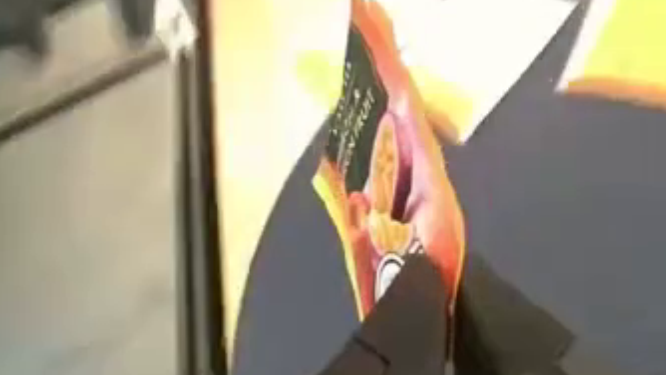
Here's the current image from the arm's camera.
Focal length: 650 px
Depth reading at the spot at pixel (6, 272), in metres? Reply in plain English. That's 1.758 metres.
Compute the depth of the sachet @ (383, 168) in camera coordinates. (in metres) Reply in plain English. Maybe 0.126 metres.
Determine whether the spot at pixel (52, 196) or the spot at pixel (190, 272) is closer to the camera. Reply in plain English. It's the spot at pixel (190, 272).
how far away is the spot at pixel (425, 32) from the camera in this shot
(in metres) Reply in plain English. Around 0.360 metres.
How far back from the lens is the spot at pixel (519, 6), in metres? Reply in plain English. Somewhere near 0.336 metres.
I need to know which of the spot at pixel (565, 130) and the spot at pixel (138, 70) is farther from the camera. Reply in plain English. The spot at pixel (138, 70) is further.
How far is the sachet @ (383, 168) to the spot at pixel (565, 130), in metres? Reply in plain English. 0.196 metres or so.
